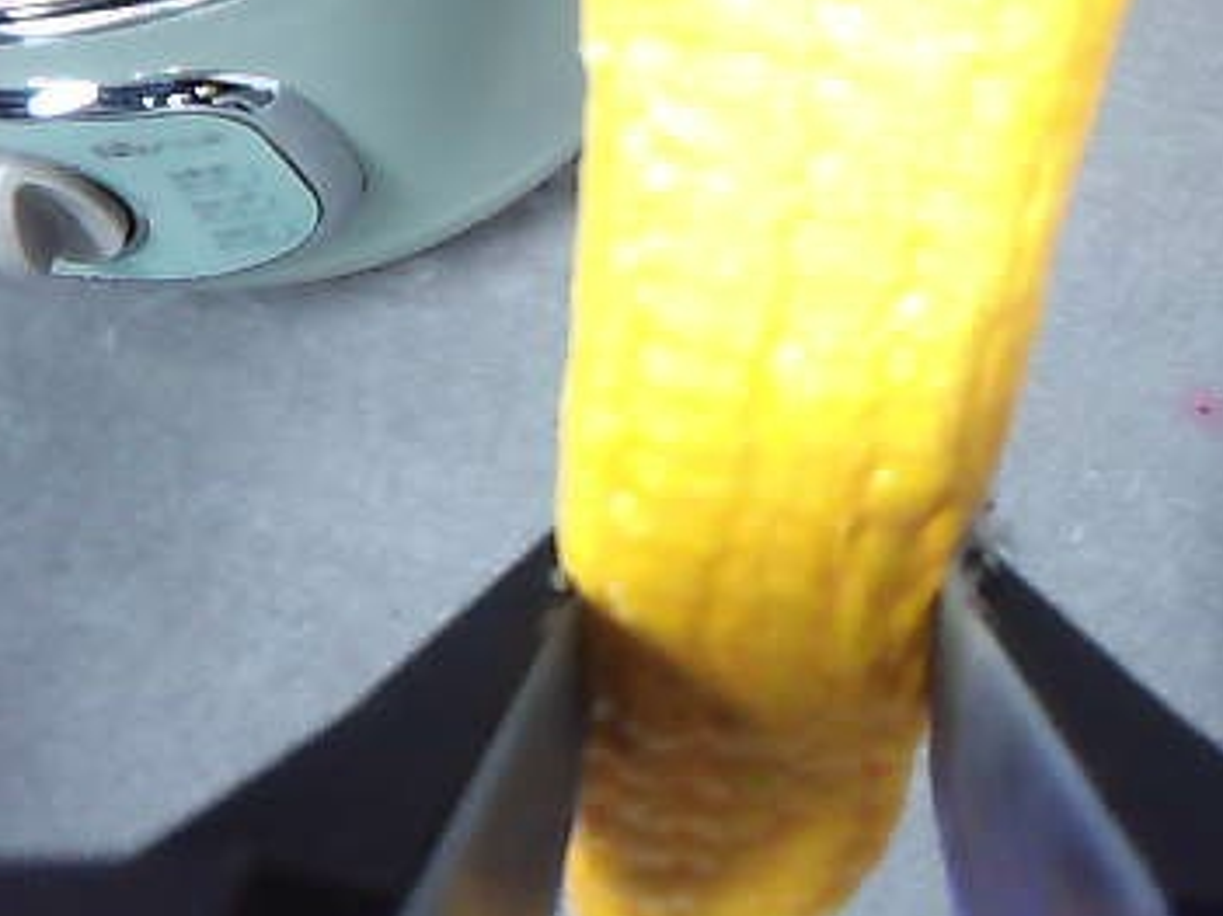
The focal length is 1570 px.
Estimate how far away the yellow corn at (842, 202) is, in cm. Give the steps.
Physical size ~ 3.3 cm
Edge pixels: (583, 185), (1059, 218)
Size in pixels = sqrt((1059 - 583)**2 + (218 - 185)**2) = 477 px
Distance from the camera = focal length * physical size / size in pixels = 1570 * 3.3 / 477 = 10.9 cm
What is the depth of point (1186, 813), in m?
0.084
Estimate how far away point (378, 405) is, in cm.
39.8
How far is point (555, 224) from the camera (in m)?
0.415
